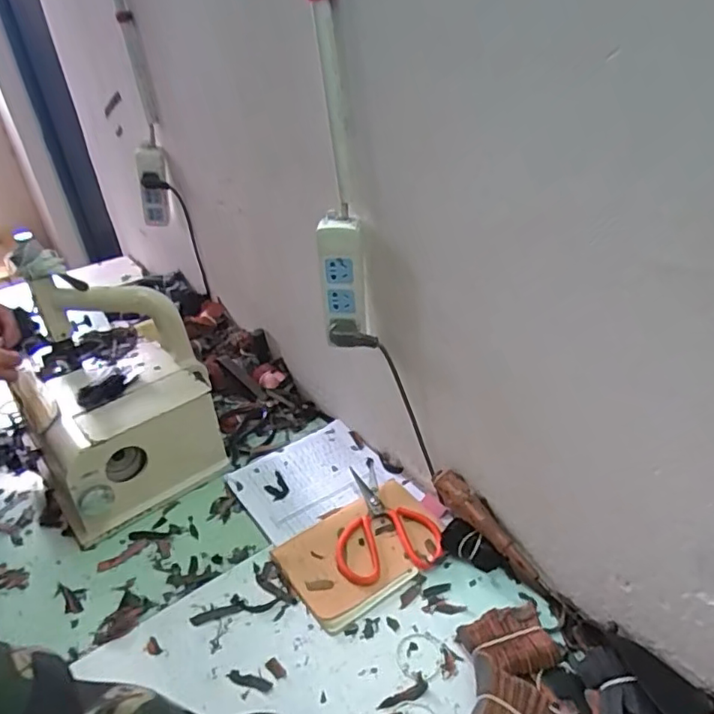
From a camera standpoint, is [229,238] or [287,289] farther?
[287,289]

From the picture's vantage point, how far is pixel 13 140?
2254 millimetres

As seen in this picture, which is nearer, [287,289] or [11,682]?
[11,682]

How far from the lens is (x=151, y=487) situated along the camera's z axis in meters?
0.832

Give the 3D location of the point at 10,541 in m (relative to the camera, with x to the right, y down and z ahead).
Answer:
(-0.485, 0.258, 0.806)

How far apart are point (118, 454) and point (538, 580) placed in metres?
0.564

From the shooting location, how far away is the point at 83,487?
0.768 m

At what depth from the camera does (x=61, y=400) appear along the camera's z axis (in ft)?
2.863

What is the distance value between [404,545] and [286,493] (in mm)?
199

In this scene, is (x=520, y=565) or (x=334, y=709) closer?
(x=334, y=709)

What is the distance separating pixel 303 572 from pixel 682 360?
0.491 metres

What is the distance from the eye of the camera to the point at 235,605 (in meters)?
0.690

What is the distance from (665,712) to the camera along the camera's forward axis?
519 mm

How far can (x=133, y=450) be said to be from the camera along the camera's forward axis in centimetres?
80.1

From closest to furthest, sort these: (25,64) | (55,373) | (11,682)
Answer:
(11,682) < (55,373) < (25,64)

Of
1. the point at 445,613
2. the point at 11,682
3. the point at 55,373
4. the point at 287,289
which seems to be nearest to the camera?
the point at 11,682

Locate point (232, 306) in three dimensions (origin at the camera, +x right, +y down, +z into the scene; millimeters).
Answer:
(-270, -110, 1250)

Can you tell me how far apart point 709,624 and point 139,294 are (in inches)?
32.87

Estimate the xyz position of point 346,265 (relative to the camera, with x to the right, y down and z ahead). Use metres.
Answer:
(-0.012, -0.110, 0.693)

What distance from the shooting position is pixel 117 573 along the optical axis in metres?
0.749

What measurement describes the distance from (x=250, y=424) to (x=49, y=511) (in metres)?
0.322

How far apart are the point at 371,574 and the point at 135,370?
47.4 cm

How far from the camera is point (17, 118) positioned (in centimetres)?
211.5
